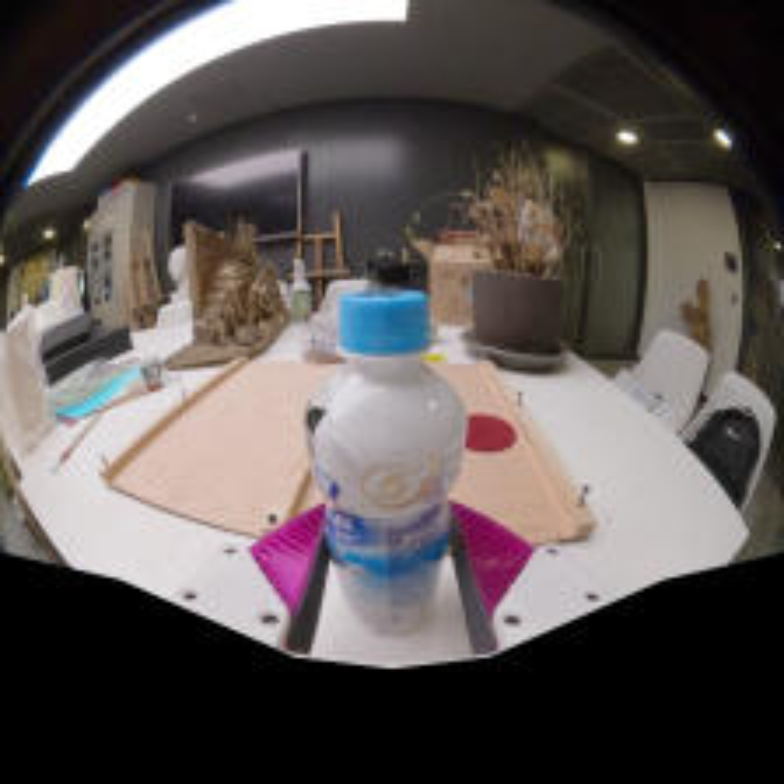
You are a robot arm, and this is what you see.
(1) Relative to the camera, where is the small white bottle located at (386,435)? Axes are x forward, y left, z up; units are centimeters.
Solution: (8.6, 0.2, -1.3)
(2) How is the red disc positioned relative to the camera? Give its x, y, z in centimeters, where the axes are x forward, y left, z up.
Solution: (38.5, -11.9, -5.9)
